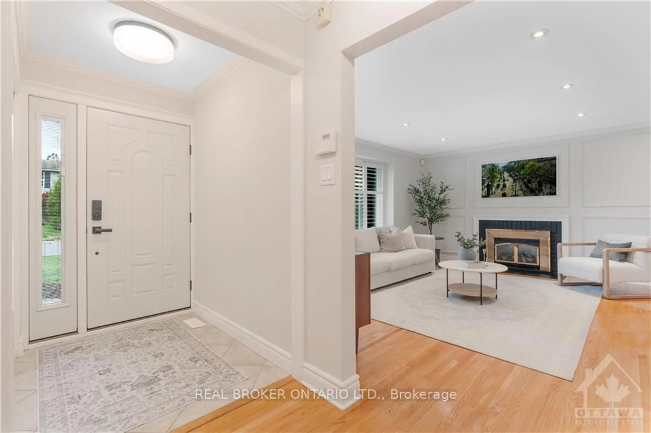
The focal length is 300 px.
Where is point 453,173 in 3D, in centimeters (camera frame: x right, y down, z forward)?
(288, -97, 683)

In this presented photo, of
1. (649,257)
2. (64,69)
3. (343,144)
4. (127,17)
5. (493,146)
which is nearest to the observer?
(343,144)

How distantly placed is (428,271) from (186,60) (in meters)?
4.61

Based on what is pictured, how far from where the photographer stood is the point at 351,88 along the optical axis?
187 centimetres

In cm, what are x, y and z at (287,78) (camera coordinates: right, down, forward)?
(-28, -101, 221)

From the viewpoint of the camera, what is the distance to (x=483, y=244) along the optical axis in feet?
16.0

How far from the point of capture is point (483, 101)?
3.78 meters

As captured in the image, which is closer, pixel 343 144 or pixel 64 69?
pixel 343 144

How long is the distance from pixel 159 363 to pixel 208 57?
8.35 ft

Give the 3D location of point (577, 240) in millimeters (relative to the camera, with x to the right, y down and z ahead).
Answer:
(4403, 425, 5301)

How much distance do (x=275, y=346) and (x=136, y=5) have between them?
2.22 m

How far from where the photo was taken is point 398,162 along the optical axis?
22.0 feet

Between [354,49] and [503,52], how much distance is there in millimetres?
1686

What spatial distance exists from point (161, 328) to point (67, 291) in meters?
0.88

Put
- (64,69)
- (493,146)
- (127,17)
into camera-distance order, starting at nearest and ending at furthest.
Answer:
(127,17)
(64,69)
(493,146)

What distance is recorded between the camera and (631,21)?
219 cm

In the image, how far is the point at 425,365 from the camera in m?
2.27

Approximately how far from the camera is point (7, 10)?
1.15m

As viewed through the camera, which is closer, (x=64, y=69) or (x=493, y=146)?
(x=64, y=69)

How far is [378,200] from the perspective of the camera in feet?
21.6

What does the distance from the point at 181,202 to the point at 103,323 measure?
4.57 feet

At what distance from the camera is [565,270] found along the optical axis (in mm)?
4473

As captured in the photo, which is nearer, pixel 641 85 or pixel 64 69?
pixel 64 69
